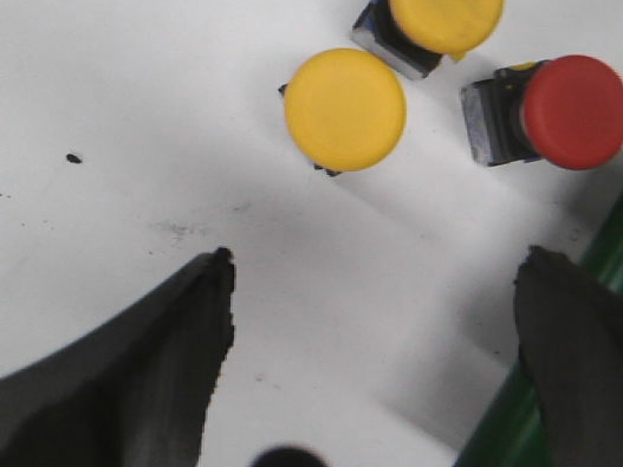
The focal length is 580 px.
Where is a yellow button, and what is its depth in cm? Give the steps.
Position in the image: (345, 106)
Endpoints: (345, 49), (345, 170)
Size in pixels = 170 - 49 = 121 px
Physical size ≈ 3.8 cm
Distance = focal length * physical size / size in pixels = 580 * 3.8 / 121 = 18.2 cm
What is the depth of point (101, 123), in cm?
23.9
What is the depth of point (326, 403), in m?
0.258
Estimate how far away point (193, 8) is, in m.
0.245
